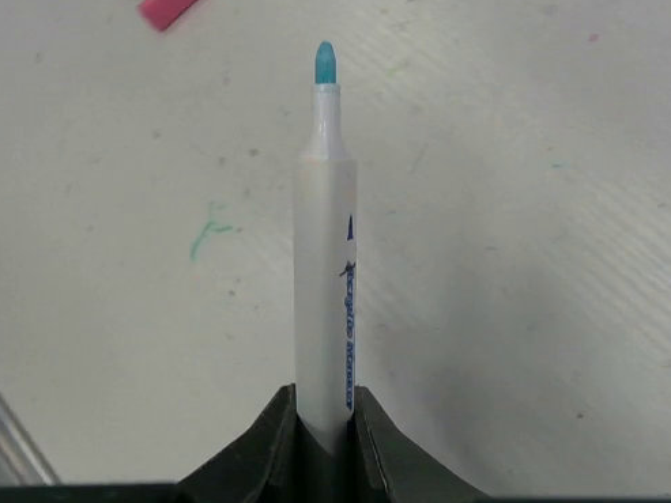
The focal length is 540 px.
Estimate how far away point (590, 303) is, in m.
0.171
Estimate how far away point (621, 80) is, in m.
0.165
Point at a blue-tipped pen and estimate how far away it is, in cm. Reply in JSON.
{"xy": [324, 65], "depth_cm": 11.4}
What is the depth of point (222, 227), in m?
0.223
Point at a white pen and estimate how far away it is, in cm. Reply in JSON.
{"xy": [324, 201], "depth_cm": 10.8}
